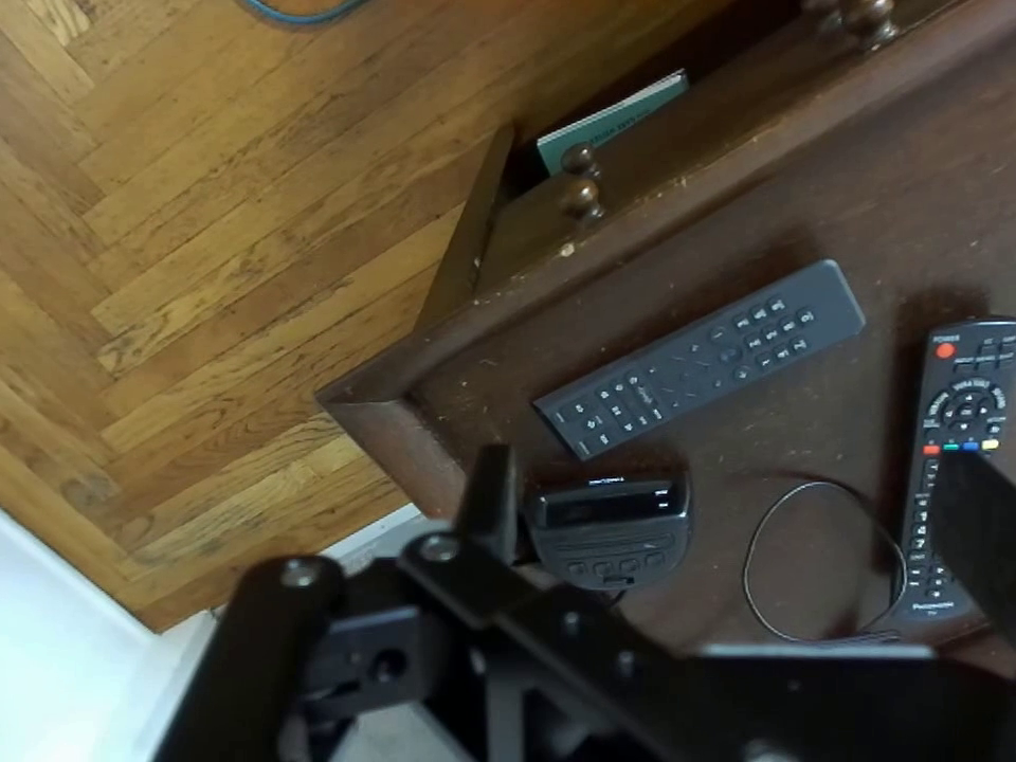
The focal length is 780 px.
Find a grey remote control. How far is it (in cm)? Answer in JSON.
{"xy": [701, 360], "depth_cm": 40.3}
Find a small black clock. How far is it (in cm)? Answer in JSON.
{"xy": [613, 545], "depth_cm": 45.0}
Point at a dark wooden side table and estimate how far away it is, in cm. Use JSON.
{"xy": [947, 192], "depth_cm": 37.8}
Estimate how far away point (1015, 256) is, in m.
0.395
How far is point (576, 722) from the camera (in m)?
0.084
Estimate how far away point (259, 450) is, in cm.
132.9
